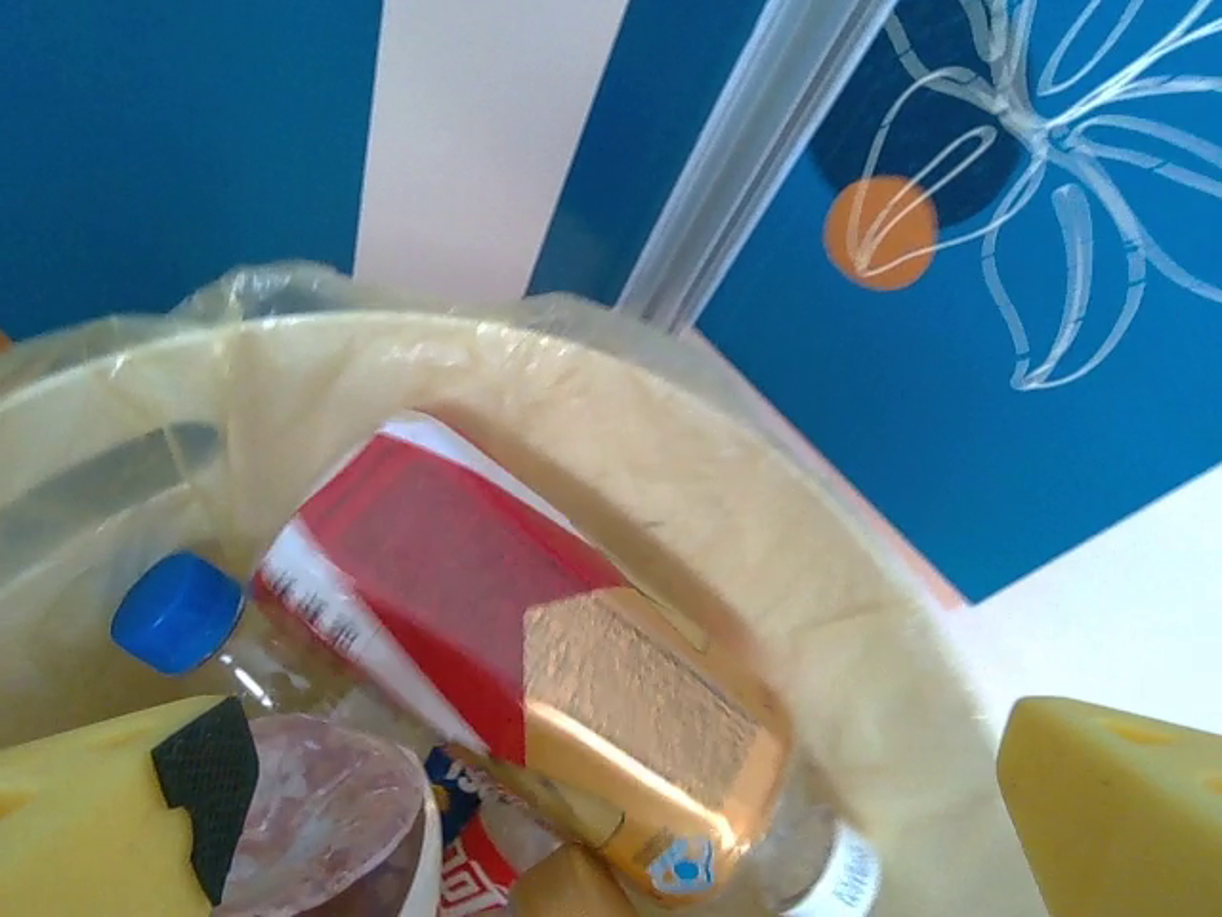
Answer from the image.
In 'from the camera, the red label at pixel 430,574 is on the ___ of the blue cap at pixel 176,612', which option is correct, right or left?
right
Does nudging the orange-brown label at pixel 659,717 on its left side, as the camera sees it, move it farther or closer, relative to the blue cap at pixel 176,612?
farther
Which side of the orange-brown label at pixel 659,717 would I tap, left or right as seen in the image, to move it farther from the red label at pixel 430,574?
left
